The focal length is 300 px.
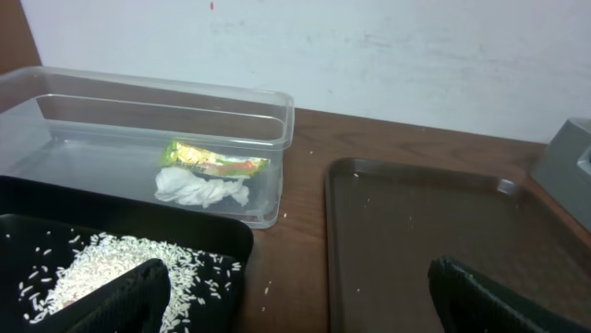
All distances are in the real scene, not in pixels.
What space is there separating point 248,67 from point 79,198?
0.37m

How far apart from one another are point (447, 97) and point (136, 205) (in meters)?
0.54

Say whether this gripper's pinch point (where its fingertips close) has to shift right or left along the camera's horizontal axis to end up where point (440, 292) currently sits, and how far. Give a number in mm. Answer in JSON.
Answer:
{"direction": "right", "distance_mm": 44}

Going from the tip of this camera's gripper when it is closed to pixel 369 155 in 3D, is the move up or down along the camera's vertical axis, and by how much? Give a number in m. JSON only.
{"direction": "up", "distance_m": 0.051}

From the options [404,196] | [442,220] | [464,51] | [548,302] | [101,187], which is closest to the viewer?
[548,302]

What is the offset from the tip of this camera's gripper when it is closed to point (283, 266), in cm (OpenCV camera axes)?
(-1.3, 6.1, 18.9)

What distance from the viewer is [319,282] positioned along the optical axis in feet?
0.90

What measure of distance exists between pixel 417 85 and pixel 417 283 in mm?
390

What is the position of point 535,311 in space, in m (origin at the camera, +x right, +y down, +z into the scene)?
(0.048, 0.029, 0.060)

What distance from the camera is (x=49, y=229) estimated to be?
28.4 centimetres

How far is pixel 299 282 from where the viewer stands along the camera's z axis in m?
0.27

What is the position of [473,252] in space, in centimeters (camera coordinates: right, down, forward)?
(19.2, 9.4, 32.6)

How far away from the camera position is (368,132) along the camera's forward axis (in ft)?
1.77

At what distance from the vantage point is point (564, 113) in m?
0.56

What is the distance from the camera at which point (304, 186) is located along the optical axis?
0.39 m

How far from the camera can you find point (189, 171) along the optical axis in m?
0.33

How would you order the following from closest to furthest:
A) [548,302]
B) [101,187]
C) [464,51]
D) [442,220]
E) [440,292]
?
[440,292]
[548,302]
[101,187]
[442,220]
[464,51]

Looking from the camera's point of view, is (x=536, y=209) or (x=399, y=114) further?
(x=399, y=114)

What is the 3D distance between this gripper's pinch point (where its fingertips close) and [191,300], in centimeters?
18.8

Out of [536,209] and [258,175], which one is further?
[536,209]

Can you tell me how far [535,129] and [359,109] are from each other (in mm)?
346

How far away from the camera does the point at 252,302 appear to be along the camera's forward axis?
251 millimetres

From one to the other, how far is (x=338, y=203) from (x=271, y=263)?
4.73 inches

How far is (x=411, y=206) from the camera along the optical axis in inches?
14.88

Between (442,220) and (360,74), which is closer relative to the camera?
(442,220)

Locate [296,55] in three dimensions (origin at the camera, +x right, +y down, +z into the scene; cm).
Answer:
(-0.2, -20.1, 53.8)

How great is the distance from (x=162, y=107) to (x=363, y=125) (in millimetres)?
349
